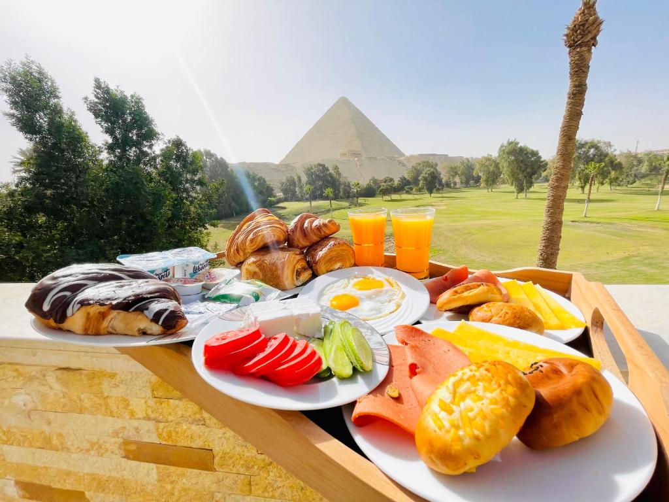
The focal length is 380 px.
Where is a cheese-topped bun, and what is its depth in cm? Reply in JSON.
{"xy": [473, 416], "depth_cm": 25.3}
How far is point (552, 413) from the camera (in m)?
0.267
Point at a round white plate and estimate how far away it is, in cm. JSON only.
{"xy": [296, 393], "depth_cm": 32.0}
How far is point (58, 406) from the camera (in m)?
0.554
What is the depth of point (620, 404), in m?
0.297
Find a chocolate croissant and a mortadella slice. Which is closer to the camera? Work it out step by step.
Chocolate croissant: at (107, 302), depth ≈ 39.6 cm
Mortadella slice: at (387, 403), depth ≈ 30.0 cm
Compare the depths: 30.0 < 39.6
Answer: mortadella slice
